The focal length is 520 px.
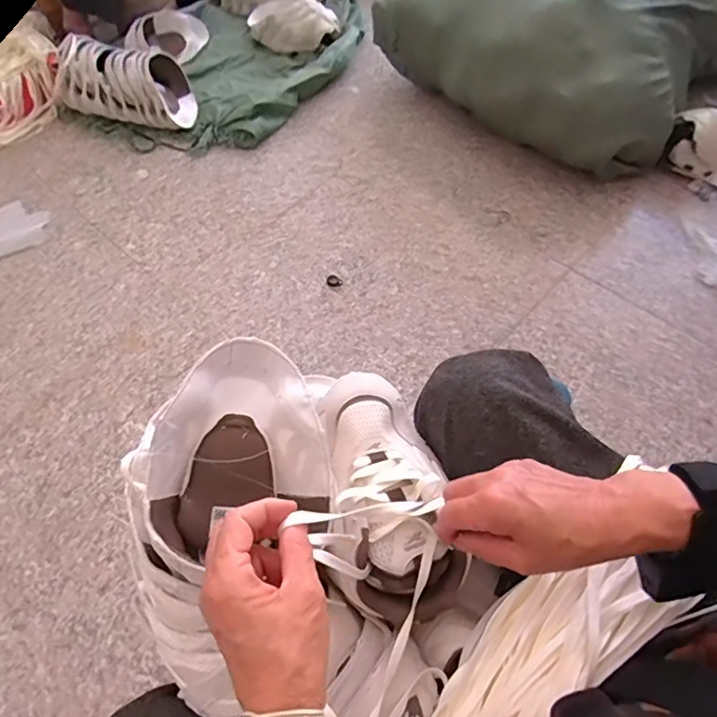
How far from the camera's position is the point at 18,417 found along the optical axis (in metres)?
0.979

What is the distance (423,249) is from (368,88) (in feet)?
1.975

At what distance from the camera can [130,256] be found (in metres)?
1.188

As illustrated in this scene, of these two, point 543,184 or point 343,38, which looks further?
point 343,38

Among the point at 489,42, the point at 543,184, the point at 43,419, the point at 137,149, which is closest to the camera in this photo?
the point at 43,419

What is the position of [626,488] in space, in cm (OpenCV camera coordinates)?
(17.0, 8.3, 32.9)

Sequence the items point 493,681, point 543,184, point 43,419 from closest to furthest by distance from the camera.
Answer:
1. point 493,681
2. point 43,419
3. point 543,184

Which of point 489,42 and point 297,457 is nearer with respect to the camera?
point 297,457

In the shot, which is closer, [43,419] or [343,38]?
[43,419]

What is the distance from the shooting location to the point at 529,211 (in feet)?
3.882

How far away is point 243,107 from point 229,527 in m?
1.290

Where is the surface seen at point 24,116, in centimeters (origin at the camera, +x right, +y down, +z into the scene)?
(-89.3, -64.5, 143.4)

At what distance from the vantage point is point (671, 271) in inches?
42.20

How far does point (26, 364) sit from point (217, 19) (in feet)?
3.950

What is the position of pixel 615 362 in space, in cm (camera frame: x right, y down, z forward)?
(47.9, 0.9, 97.5)

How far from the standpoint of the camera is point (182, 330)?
42.15 inches

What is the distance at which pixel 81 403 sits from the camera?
989 mm

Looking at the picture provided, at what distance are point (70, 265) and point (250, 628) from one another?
1.137 meters

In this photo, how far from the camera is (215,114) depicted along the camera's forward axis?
4.524ft

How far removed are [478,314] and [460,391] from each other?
2.007ft

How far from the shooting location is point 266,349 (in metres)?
0.460

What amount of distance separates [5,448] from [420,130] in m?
1.154

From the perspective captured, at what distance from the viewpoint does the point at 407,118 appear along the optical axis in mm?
1363
